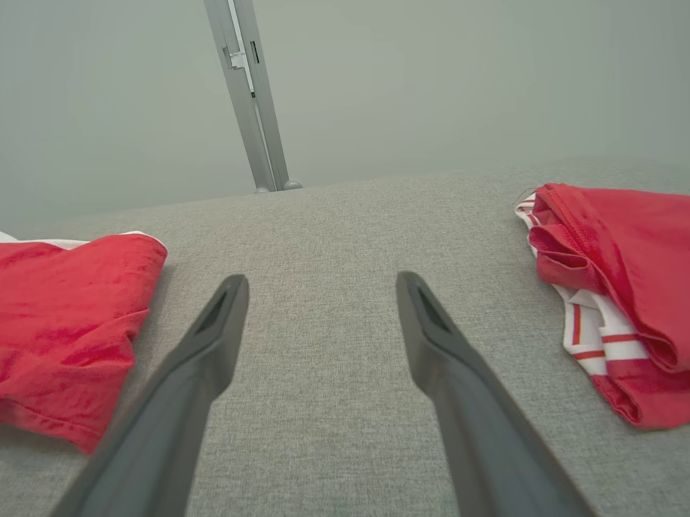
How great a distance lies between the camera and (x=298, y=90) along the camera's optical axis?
2.195 ft

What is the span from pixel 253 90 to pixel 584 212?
596mm

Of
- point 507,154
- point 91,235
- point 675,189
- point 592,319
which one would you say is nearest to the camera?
point 592,319

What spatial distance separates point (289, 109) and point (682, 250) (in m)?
0.613

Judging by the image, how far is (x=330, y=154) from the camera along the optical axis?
73.9cm

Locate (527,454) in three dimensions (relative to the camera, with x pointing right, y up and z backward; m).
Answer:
(0.030, -0.032, -0.064)

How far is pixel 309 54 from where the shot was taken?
63.5 centimetres

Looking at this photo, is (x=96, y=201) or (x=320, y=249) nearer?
(x=320, y=249)

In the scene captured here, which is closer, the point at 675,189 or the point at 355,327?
the point at 355,327

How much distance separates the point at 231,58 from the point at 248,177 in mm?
223

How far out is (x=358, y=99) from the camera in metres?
0.678

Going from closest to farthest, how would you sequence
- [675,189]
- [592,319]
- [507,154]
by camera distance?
1. [592,319]
2. [675,189]
3. [507,154]

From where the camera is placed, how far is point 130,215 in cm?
43.8

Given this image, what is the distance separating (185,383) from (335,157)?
0.710 meters

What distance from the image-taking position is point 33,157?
0.713 m

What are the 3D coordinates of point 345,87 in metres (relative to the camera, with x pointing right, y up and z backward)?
(0.000, 0.306, -0.666)

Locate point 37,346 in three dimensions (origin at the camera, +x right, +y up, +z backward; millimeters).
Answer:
(-179, -52, -198)

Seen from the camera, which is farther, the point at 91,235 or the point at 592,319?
the point at 91,235

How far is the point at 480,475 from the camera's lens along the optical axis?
6.3cm

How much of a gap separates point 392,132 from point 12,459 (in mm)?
691

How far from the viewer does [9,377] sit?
166mm

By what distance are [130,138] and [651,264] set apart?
31.60 inches

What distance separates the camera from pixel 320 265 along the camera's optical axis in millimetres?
292
